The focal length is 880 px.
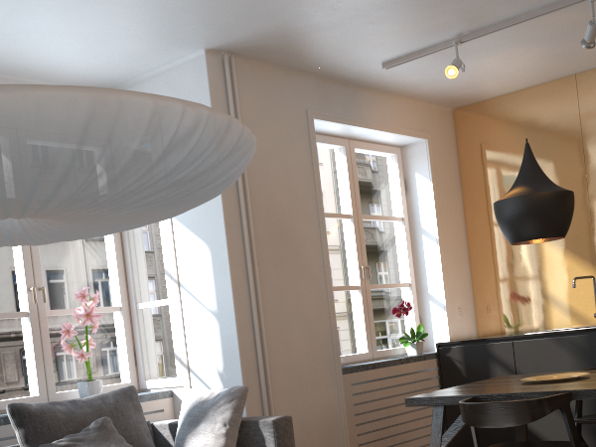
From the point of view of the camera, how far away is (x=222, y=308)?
5218 mm

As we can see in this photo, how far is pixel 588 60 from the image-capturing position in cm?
652

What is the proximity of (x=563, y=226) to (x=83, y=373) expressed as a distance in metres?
50.2

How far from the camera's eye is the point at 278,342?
539 cm

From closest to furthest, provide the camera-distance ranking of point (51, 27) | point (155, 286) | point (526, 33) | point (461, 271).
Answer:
point (51, 27) < point (526, 33) < point (461, 271) < point (155, 286)

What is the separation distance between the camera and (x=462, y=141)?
7.45 metres

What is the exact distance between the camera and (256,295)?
5.32 metres

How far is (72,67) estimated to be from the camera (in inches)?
212

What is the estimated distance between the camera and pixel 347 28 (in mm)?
5275

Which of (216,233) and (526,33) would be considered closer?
(216,233)

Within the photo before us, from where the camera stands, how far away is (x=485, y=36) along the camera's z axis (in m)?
5.71

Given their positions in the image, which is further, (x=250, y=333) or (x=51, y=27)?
(x=250, y=333)

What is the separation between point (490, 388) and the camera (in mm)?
4435

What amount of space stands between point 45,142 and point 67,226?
2.32 ft

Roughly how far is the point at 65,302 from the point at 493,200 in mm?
48138

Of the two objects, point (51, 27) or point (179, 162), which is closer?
point (179, 162)

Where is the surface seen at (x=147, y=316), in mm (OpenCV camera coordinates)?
(-5486, 3370, 31856)

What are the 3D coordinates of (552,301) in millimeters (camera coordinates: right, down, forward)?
(1996, 609, 6870)

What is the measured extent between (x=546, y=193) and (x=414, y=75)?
2169 millimetres

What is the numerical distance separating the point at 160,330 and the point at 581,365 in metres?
53.2

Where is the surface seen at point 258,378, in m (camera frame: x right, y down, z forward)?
(-0.24, 0.93, 5.20)

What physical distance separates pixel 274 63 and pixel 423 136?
177 centimetres

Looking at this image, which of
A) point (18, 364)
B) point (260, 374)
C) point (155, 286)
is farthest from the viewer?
point (155, 286)
